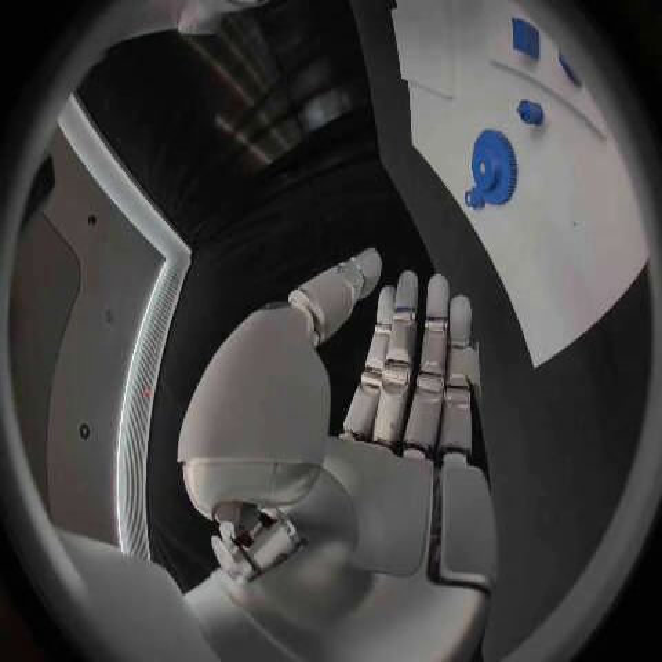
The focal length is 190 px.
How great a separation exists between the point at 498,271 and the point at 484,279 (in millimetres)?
40

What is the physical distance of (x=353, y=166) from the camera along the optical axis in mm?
961

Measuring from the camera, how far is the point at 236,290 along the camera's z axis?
0.937m

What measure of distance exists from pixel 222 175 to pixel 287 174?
1.544 feet

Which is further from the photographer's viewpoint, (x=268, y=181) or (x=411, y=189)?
(x=268, y=181)

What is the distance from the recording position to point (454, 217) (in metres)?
0.240

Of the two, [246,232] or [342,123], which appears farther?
[246,232]

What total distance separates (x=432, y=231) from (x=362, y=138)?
37.70 inches

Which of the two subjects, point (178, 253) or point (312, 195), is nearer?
point (312, 195)

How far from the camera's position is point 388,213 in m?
0.752

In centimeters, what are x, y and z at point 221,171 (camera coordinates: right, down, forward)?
(-77.5, -87.0, 96.8)

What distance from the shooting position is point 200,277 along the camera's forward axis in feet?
3.838

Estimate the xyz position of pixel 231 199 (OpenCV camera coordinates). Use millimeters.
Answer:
(-789, -800, 1168)

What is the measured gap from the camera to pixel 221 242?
1.215 meters

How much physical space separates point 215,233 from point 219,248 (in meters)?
0.272

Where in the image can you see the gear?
(493, 166)

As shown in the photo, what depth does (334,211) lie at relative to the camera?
87.4 centimetres

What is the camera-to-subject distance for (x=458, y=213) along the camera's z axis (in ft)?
0.730
